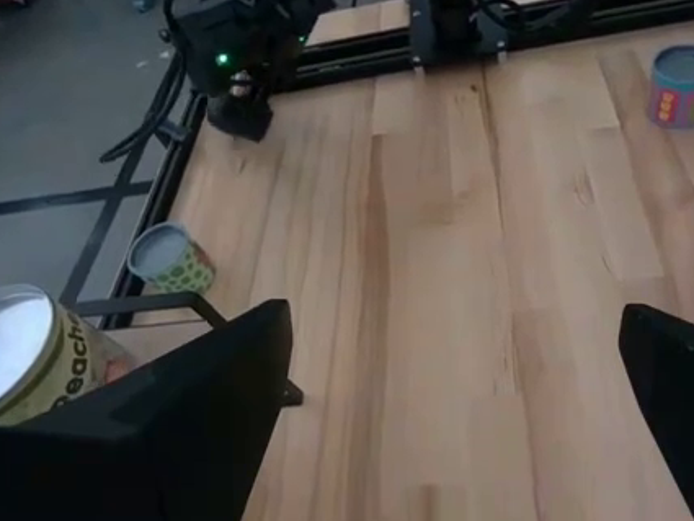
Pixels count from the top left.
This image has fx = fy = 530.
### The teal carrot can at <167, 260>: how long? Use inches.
3.3 in

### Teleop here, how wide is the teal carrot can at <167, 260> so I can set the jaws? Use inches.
2.1 in

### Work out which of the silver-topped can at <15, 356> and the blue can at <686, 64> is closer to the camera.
the silver-topped can

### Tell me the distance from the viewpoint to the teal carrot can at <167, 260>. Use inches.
20.2 in

